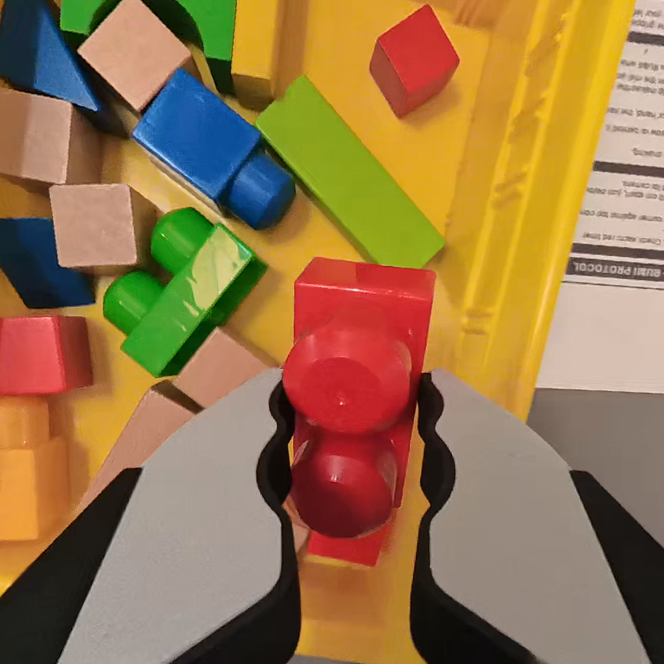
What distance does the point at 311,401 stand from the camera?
0.109 metres

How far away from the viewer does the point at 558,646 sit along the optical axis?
0.058 metres

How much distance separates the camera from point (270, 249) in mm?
245

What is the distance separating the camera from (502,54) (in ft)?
0.748

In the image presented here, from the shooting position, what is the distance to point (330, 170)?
0.760ft

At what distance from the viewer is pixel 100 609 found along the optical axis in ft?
0.215

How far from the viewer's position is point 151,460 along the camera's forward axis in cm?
9.4
